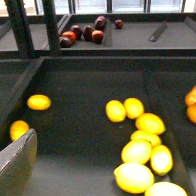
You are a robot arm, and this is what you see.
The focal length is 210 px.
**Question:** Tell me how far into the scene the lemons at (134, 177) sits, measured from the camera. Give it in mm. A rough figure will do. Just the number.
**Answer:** 462

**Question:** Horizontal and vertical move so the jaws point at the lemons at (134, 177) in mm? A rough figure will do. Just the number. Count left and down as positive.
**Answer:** [-60, +329]

